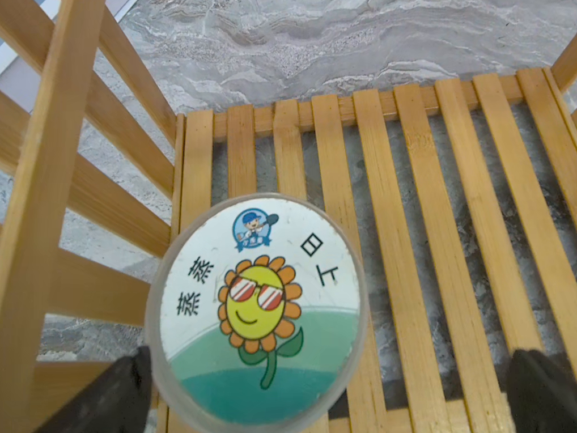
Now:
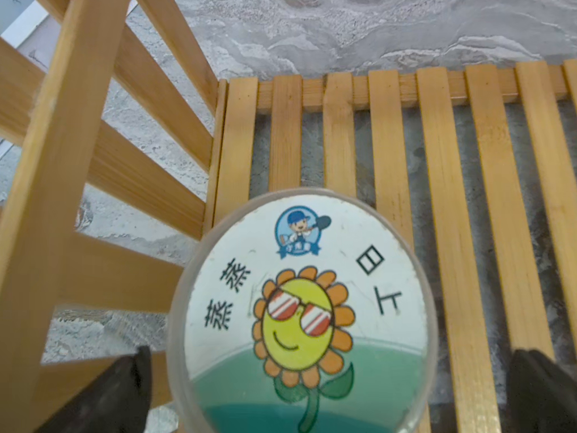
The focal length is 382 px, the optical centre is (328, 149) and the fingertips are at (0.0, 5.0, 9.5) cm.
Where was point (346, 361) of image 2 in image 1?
[296, 326]
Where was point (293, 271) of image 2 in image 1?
[249, 260]
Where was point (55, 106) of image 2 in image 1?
[41, 140]
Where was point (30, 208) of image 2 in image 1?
[25, 224]
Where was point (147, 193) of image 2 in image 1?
[120, 217]
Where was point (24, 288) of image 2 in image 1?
[23, 290]
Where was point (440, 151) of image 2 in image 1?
[377, 161]
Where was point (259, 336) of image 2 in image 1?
[224, 316]
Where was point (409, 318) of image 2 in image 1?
[345, 286]
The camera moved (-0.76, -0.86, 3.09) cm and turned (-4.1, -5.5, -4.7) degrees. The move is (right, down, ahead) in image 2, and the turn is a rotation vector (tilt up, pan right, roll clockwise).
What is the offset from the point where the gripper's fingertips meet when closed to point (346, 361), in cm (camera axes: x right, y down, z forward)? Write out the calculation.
Same point in image 1: (296, 326)
Lens distortion: small
Without the rotation = (296, 326) rotated by (4.1, 5.5, 4.7) degrees = (320, 291)
Shift in y = 291 - 361 = -70 px
Pixels from centre = 291 - 149 = 142 px
Depth = (focal length × move down - pixels from centre × move ahead) / shift = (382 × (-0.86) - 142 × 3.09) / (-70) = (-328.52 - 438.78) / (-70) = -767.3 / (-70) = 11.0 cm
Right of the camera ≈ 0.5 cm
Down from the camera ≈ 5.7 cm
Offset = (right, down, depth) - fingertips = (0.5, 5.7, 11.0) - (0.0, 5.0, 9.5) = (0.5, 0.7, 1.5) cm
Would the fingertips close on that exact spot? maybe
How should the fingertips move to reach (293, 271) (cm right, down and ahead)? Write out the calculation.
Same point in image 1: (249, 260)
Lens distortion: small
Without the rotation = (249, 260) rotated by (4.1, 5.5, 4.7) degrees = (280, 224)
Shift in y = 224 - 271 = -47 px
Pixels from centre = 224 - 149 = 75 px
Depth = (focal length × move down - pixels from centre × move ahead) / shift = (382 × (-0.86) - 75 × 3.09) / (-47) = (-328.52 - 231.75) / (-47) = -560.27 / (-47) = 11.9 cm
Right of the camera ≈ -1.1 cm
Down from the camera ≈ 3.5 cm
Offset = (right, down, depth) - fingertips = (-1.1, 3.5, 11.9) - (0.0, 5.0, 9.5) = (-1.1, -1.5, 2.4) cm
Would the fingertips close on that exact spot? no
